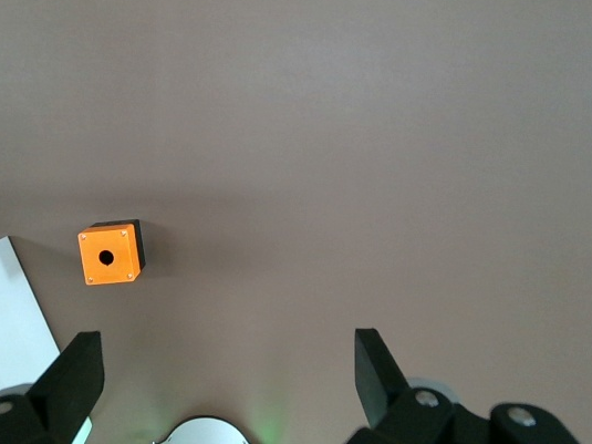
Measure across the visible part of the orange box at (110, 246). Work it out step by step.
Physical size ≈ 8.6 cm
Edge pixels: (108, 223), (114, 282)
Apparent size = √((114 - 108)² + (282 - 223)²) = 59 px
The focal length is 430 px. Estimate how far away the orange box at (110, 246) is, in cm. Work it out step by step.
Depth = focal length · physical size / apparent size = 430 · 8.6 / 59 = 62.7 cm
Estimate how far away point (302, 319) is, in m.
0.687
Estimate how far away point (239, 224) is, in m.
0.666
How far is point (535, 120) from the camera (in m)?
0.633
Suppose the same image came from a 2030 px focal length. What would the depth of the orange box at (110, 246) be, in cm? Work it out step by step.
Depth = focal length · physical size / apparent size = 2030 · 8.6 / 59 = 295.9 cm
